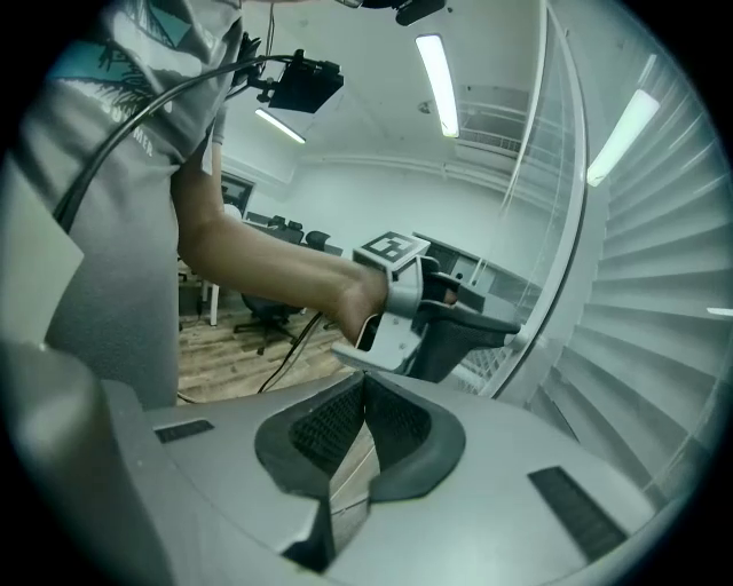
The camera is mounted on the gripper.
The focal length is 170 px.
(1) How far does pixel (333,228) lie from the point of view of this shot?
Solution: 3662 millimetres.
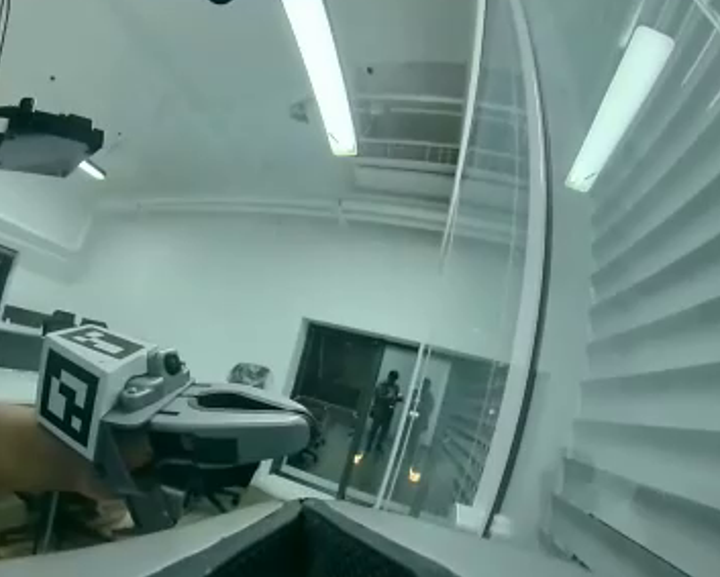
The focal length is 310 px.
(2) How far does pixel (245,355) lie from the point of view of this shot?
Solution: 3003 millimetres.
